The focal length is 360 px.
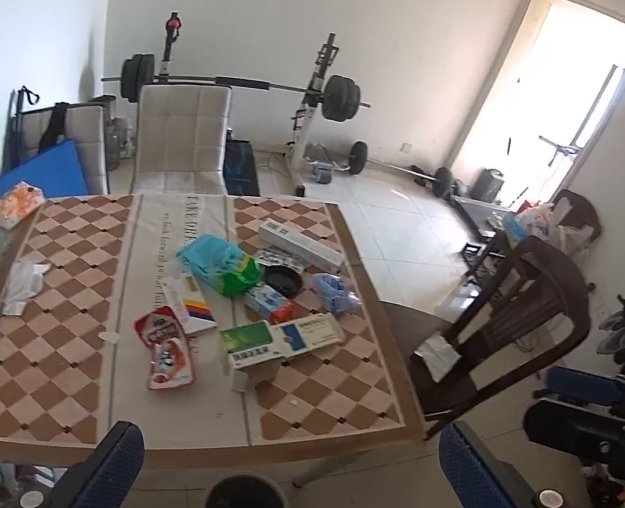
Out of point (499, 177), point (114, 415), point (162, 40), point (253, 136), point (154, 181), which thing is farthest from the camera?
point (499, 177)

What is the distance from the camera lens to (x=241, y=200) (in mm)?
937

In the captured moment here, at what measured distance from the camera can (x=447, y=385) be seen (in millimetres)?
1060

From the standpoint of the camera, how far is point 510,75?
8.656 feet

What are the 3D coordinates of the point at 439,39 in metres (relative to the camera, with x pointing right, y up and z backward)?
(1.010, 1.769, -2.357)

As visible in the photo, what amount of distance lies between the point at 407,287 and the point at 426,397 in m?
1.085

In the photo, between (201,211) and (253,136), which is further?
(253,136)

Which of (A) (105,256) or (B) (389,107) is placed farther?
(B) (389,107)

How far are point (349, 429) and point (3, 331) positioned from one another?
26.50 inches

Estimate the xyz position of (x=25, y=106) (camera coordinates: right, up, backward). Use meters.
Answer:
(-1.047, 0.631, -0.938)

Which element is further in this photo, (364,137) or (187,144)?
(364,137)

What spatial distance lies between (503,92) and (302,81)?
187.1cm

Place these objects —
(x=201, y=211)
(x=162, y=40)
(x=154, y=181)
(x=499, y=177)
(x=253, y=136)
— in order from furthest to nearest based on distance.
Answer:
(x=499, y=177) > (x=253, y=136) > (x=162, y=40) > (x=154, y=181) > (x=201, y=211)

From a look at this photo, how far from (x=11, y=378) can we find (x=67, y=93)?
1685 mm

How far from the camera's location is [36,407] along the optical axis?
401 millimetres

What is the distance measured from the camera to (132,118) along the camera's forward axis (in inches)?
87.04

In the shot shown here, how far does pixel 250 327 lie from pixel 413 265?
1.825 m

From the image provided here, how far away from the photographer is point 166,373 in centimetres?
51.8

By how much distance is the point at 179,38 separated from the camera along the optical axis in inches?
75.92

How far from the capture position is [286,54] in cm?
223.3

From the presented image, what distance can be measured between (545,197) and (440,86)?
5.485ft

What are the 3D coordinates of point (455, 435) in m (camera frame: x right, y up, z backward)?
(0.044, -0.051, -0.089)

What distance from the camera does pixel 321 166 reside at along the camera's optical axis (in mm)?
2637
